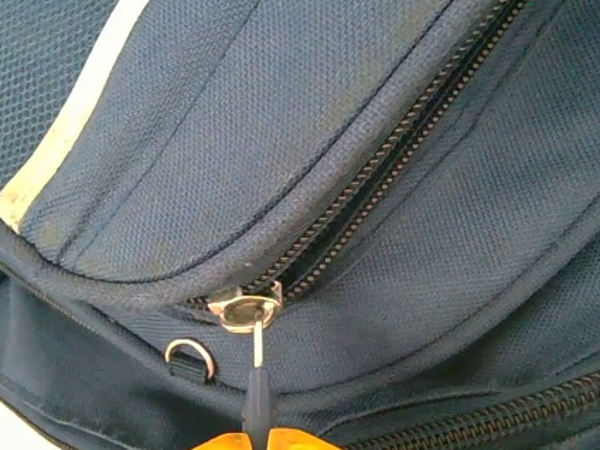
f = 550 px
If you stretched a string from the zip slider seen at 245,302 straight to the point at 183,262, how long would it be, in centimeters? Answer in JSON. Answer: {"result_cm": 1.5}
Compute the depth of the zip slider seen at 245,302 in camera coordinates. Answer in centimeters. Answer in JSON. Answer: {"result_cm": 9.9}
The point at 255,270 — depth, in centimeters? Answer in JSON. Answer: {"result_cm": 9.5}
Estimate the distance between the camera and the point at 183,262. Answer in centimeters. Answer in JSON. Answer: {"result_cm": 9.1}
